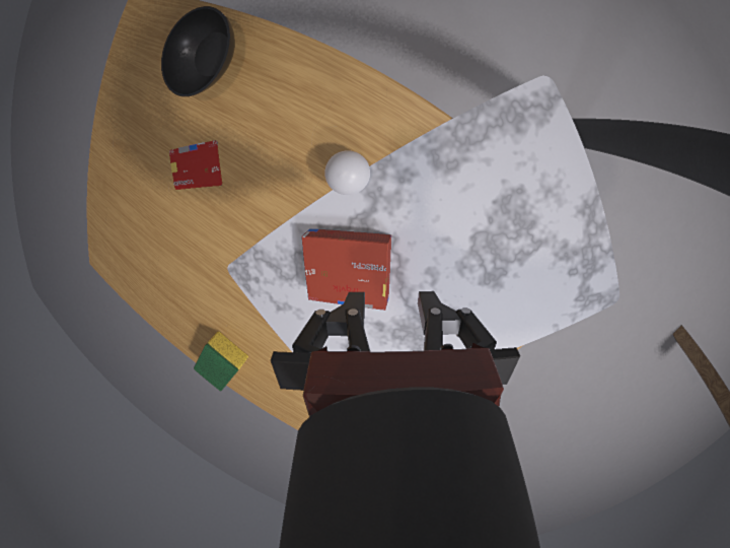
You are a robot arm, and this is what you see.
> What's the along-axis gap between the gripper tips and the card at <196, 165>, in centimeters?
19.2 cm
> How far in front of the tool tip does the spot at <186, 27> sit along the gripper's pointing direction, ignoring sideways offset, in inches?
6.9 in
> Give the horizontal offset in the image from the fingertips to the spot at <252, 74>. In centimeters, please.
Left: 13.1 cm
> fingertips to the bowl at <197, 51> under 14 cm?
No
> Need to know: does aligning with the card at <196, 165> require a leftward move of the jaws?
Yes
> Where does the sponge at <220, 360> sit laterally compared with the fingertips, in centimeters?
Left: 23.7 cm
